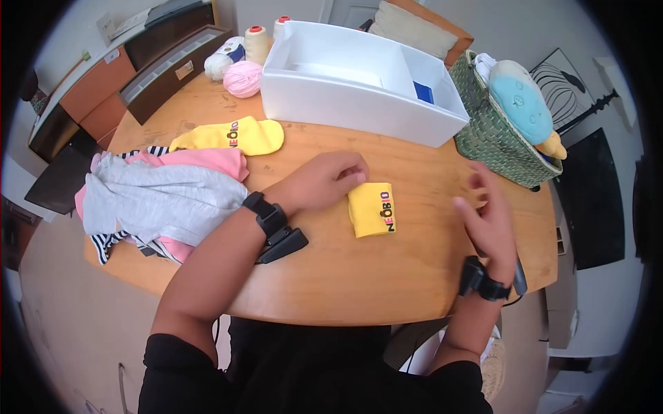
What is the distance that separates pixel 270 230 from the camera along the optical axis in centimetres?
26.4

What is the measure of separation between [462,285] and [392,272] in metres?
0.130

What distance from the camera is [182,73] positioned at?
0.320m

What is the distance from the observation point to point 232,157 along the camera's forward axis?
0.295 metres

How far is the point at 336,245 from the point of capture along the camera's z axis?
0.329 m

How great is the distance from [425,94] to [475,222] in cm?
29.6

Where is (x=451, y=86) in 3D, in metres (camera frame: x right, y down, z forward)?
(0.263, -0.259, 0.337)

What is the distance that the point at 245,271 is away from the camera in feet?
0.869

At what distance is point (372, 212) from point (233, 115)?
0.314 metres

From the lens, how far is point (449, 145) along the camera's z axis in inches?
17.18

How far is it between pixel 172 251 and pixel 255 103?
1.021ft

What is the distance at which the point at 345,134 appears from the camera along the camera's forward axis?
1.268ft

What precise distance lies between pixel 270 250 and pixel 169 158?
0.214 m

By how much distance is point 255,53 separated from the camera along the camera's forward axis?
34.8 centimetres

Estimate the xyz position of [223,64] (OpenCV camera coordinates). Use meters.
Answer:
(-0.216, -0.302, 0.332)

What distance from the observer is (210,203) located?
252 mm

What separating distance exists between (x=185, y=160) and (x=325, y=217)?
23.6 cm

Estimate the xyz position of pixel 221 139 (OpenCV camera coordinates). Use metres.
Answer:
(-0.183, -0.121, 0.324)
